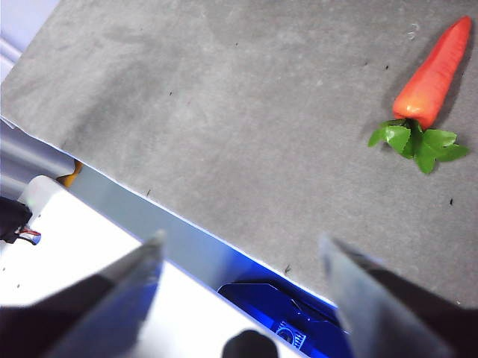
**Question:** With 47 cm more along my pointing direction, would I still be short of the carrot located at 419,102?
**Answer:** No

**Question:** Would the gripper have to move left or right to meet the carrot located at 419,102?
**Answer:** To bring the tool in line with the carrot located at 419,102, nudge it right.

